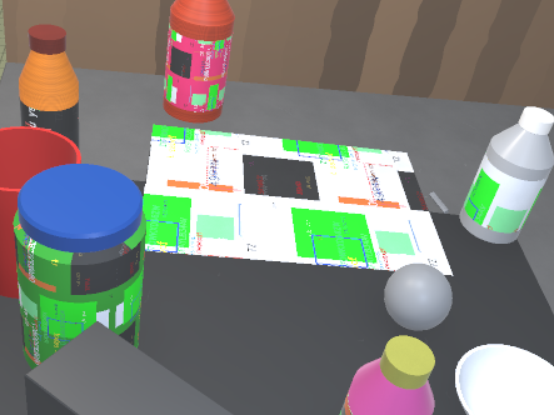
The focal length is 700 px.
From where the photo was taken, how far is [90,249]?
0.42m

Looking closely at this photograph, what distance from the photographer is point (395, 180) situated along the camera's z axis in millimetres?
774

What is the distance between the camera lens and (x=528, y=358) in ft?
1.84

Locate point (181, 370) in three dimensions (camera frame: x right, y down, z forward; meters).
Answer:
(-0.071, 0.122, 0.520)

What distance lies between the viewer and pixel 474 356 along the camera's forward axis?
55.2 cm

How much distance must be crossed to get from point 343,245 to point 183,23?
28.7 centimetres

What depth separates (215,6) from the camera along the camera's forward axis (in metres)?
0.73

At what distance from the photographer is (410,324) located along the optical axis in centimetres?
57.0

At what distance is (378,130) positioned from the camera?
85.7 cm

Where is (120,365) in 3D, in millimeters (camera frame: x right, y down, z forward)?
(-93, 94, 413)

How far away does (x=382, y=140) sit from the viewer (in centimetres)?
83.9

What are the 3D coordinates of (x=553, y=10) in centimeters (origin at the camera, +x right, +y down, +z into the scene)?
(38.6, -27.5, 96.9)

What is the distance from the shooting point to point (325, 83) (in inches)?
38.92
